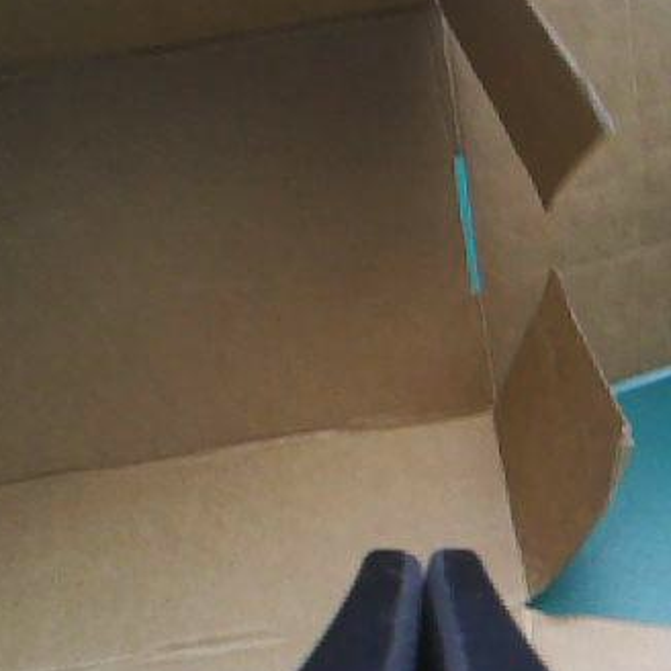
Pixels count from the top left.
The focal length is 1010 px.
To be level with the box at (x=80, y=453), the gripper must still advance 0.300 metres.
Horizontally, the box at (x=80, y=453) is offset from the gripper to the left.
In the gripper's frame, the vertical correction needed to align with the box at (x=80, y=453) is 0.125 metres down.
